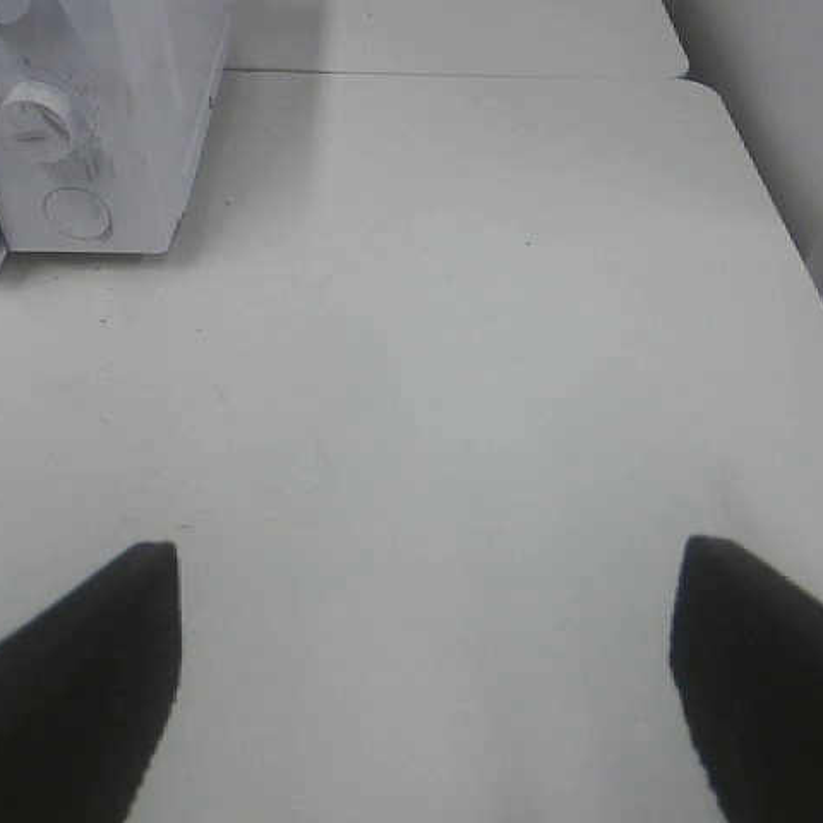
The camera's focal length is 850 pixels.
How far does the arm still need to advance before the fingertips are even with the round button near (76, 213) in centimetres? -> about 39.2 cm
Which side would I find the round button near (76, 213) on relative to my fingers, left or right? -> left
